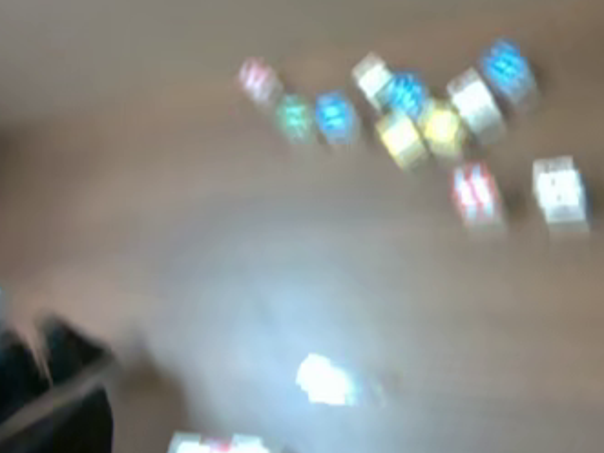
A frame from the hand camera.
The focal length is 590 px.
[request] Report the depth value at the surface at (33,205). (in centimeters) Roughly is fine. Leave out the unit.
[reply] 88
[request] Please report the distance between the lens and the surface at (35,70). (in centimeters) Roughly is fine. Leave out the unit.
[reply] 89
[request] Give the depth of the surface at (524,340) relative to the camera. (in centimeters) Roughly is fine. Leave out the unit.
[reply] 41
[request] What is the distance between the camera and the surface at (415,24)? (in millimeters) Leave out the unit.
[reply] 629
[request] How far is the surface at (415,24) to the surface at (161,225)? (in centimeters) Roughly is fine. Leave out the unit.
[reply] 36
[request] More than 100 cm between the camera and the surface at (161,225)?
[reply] no
